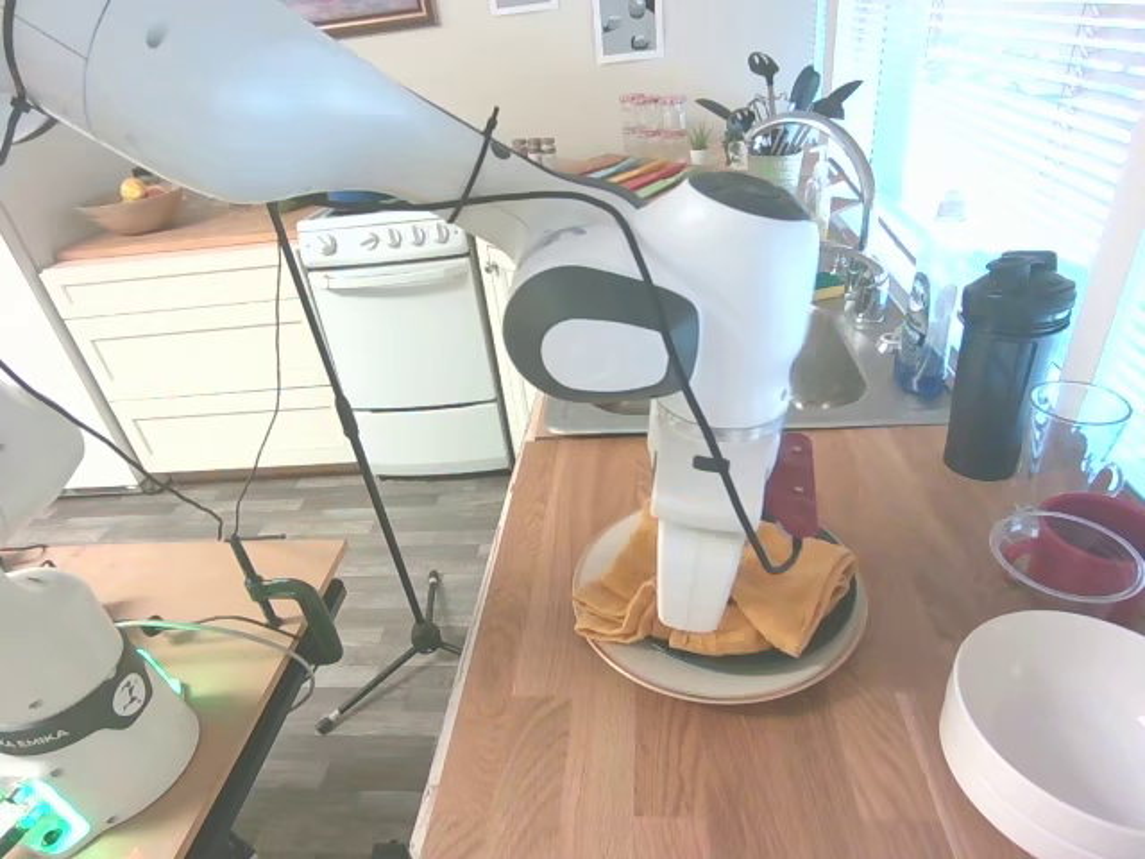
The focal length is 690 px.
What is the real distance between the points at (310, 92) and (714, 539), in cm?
32.0
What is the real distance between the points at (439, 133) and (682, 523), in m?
0.28
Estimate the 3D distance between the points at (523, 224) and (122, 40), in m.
0.23
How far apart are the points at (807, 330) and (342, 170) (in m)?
0.28
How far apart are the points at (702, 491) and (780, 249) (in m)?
0.14
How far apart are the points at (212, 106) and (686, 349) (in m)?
0.26
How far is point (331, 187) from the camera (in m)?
0.41
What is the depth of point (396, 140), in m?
0.42
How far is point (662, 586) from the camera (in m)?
0.42
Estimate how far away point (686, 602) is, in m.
0.42
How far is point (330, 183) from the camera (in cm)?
40.2
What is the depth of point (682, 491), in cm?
40.0
